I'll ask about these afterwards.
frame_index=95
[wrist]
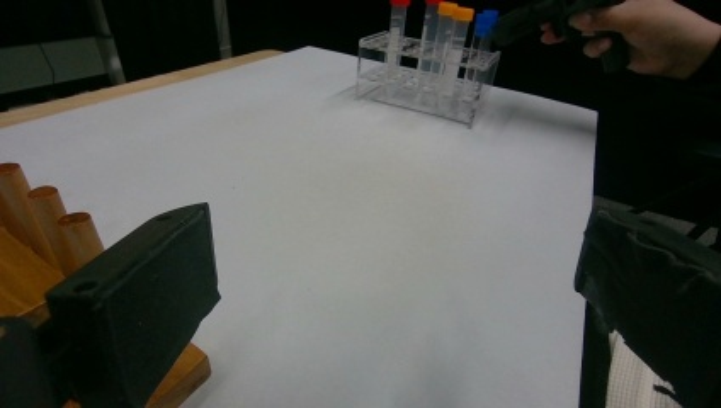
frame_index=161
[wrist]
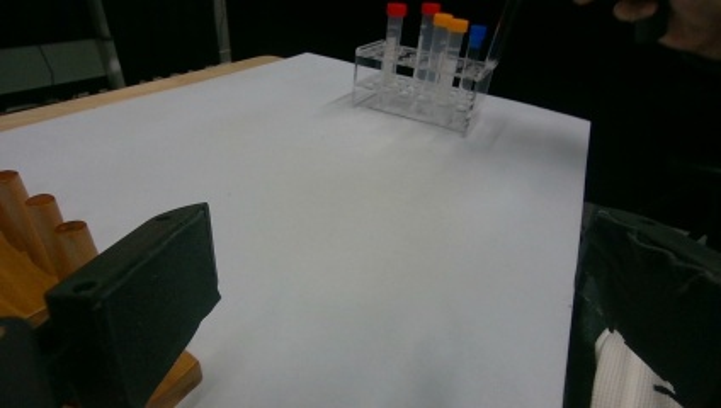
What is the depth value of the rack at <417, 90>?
about 456 mm
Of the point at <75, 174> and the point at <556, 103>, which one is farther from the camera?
the point at <556, 103>
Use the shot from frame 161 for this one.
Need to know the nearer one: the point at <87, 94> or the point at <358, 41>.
the point at <358, 41>
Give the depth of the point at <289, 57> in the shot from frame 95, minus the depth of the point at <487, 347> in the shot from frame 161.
430 mm
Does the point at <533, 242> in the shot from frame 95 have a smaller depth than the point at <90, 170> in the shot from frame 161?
yes
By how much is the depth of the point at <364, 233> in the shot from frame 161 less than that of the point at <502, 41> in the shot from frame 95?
133 mm
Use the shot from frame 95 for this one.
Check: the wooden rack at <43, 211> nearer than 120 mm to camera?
no
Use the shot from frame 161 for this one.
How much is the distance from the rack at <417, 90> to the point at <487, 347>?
about 337 mm
